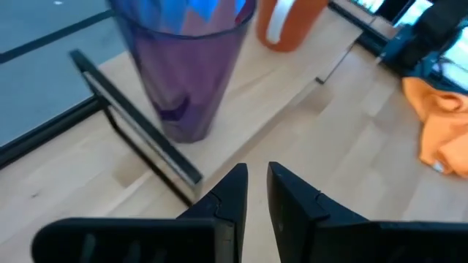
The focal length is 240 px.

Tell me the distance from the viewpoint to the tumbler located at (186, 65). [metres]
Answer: approx. 0.148 metres
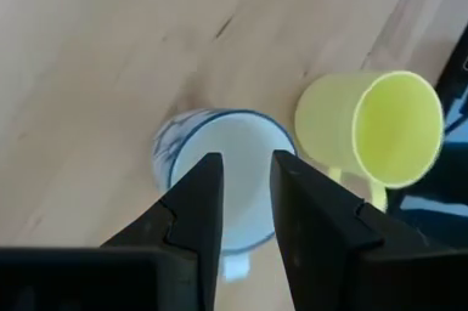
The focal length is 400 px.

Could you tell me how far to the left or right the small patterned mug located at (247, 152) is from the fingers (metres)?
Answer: 0.017 metres to the right
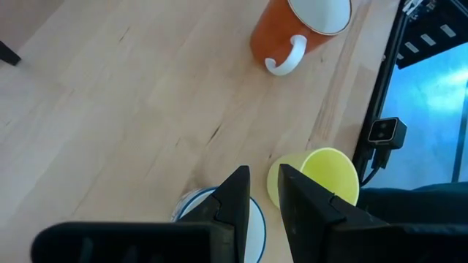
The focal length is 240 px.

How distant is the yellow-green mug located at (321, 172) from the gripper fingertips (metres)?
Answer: approx. 0.226 metres
